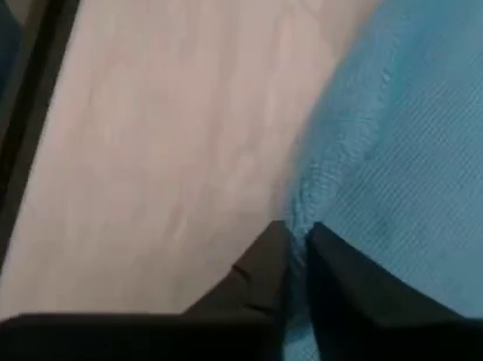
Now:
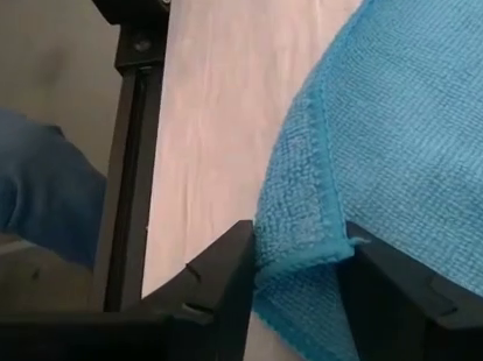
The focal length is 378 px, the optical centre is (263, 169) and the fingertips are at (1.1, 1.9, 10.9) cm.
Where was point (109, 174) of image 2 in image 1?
[26, 24]
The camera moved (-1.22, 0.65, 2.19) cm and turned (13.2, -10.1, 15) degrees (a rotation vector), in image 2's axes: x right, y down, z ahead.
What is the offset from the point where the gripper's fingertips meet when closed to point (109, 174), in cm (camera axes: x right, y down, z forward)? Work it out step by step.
In image 1: (26, 24)
Lens distortion: small
Without the rotation = (26, 24) rotated by (-13.2, 10.1, -15) degrees = (103, 174)
Shift in x = 103 - 109 = -6 px, too small to triangulate
Estimated depth ≈ 14.7 cm
Right of the camera = (x - centre x) × depth / focal length = (109 - 263) × 14.7 / 378 = -6.0 cm
Down from the camera = (y - centre y) × depth / focal length = (174 - 169) × 14.7 / 378 = 0.2 cm
Offset = (right, down, depth) - fingertips = (-6.0, 0.2, 14.7) - (1.1, 1.9, 10.9) = (-7.1, -1.7, 3.8) cm
Between the fingers? no
